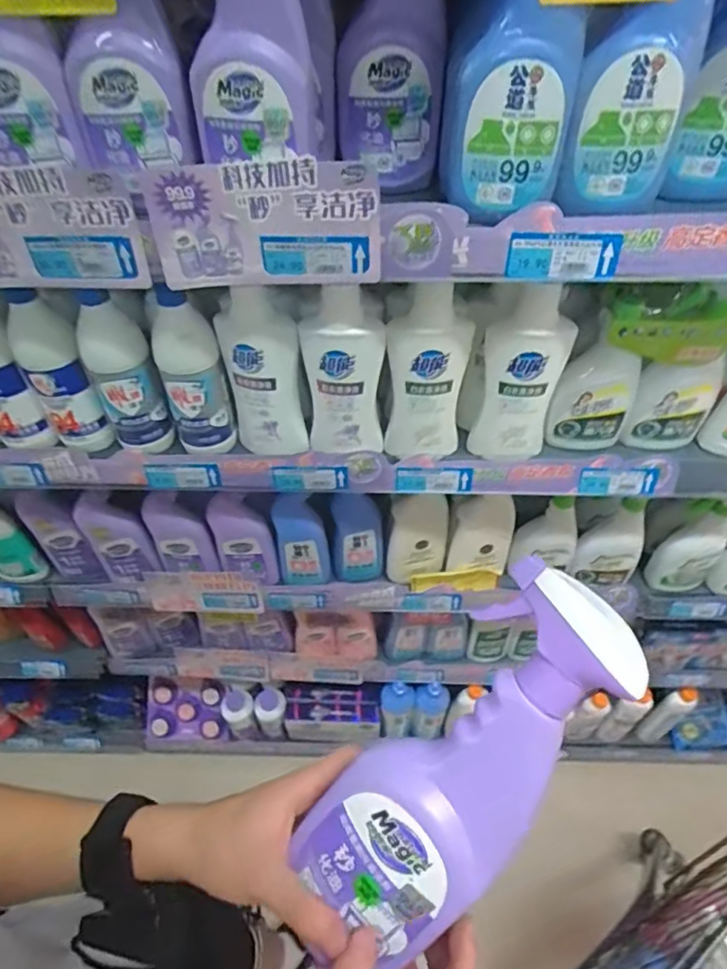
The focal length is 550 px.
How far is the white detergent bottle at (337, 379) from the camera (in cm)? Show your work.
Opposite edges: (341, 284), (341, 454)
True span ~ 20.2 cm
Span in the image = 454 - 284 = 170 px
Depth = focal length * true span / span in the image = 550 * 20.2 / 170 = 65.4 cm
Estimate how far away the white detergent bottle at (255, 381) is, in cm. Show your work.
Opposite edges: (245, 286), (284, 455)
True span ~ 21.0 cm
Span in the image = sqrt((284 - 245)**2 + (455 - 286)**2) = 173 px
Depth = focal length * true span / span in the image = 550 * 21.0 / 173 = 66.8 cm
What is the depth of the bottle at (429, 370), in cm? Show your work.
Opposite edges: (432, 282), (429, 458)
True span ~ 20.9 cm
Span in the image = sqrt((432 - 429)**2 + (458 - 282)**2) = 176 px
Depth = focal length * true span / span in the image = 550 * 20.9 / 176 = 65.3 cm
